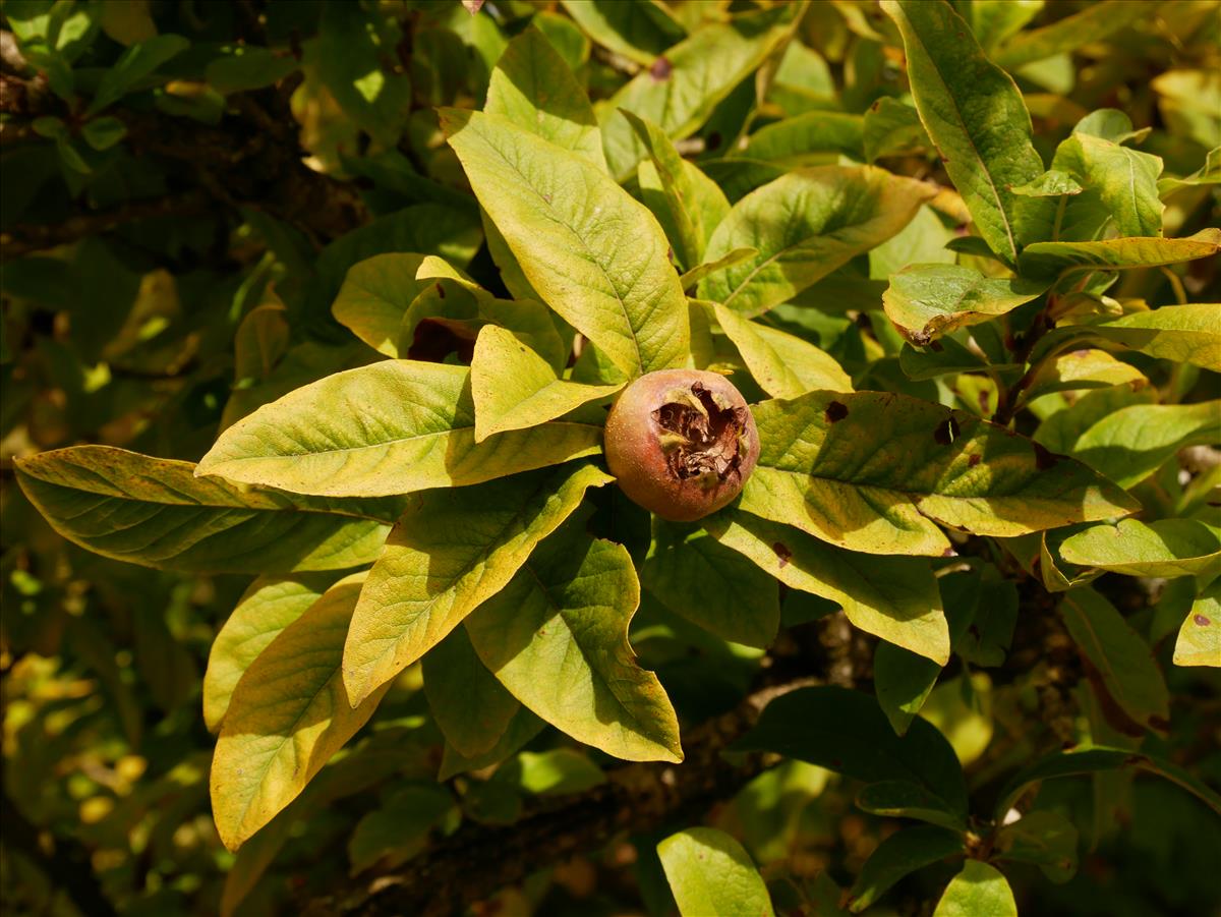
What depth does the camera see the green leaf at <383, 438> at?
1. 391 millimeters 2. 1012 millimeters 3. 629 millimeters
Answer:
1
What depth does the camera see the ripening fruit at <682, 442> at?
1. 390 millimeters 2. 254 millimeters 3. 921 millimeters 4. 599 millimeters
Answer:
1
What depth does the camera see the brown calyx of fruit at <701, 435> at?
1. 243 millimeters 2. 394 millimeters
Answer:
2
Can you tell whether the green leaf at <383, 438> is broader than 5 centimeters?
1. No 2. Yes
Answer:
1
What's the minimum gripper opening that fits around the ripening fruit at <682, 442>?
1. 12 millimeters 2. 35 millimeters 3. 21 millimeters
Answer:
2
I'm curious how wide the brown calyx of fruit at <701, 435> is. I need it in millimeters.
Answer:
23 millimeters
